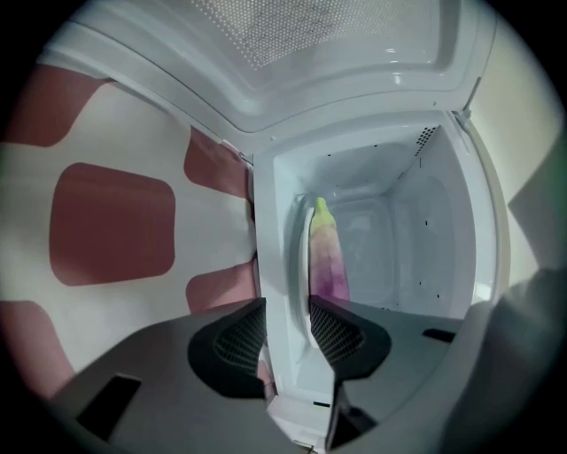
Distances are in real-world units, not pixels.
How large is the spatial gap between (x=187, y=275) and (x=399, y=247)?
0.374m

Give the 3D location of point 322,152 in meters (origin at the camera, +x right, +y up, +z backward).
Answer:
(0.040, 0.083, -0.131)

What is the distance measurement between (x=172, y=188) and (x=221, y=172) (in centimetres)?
5.7

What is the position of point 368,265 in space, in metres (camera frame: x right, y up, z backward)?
(0.209, -0.092, -0.297)

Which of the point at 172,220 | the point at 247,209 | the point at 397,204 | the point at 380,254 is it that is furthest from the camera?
the point at 380,254

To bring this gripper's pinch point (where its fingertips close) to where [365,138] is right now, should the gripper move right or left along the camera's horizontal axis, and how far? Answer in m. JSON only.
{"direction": "right", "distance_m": 0.071}

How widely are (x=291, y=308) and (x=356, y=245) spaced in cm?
25.8

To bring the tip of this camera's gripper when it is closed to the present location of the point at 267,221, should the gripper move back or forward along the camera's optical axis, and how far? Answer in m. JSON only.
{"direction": "forward", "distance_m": 0.025}

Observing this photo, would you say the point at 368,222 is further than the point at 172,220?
Yes

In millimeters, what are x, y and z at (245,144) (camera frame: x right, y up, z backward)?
(-40, 86, -120)

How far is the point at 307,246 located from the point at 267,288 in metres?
0.063

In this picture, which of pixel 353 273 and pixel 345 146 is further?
pixel 353 273

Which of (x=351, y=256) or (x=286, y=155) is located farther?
(x=351, y=256)

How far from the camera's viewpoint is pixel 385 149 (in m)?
0.133

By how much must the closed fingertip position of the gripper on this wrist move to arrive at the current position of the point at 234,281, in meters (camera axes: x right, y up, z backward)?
(-0.059, 0.000, -0.015)

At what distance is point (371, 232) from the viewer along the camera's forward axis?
11.75 inches

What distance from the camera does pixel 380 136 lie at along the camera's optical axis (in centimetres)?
10.0

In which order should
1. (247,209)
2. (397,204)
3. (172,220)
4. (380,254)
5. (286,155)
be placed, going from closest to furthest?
(172,220) < (286,155) < (247,209) < (397,204) < (380,254)

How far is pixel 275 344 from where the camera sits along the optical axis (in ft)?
0.414

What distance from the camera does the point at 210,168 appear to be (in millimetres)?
114

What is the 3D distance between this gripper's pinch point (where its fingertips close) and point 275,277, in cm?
2.6

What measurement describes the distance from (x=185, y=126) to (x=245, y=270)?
0.155 meters

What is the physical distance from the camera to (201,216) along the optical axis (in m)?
0.104

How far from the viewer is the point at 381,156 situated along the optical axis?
0.155 m

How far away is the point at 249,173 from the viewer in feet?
0.539

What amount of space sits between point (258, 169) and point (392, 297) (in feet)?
1.305

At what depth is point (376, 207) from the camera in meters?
0.293
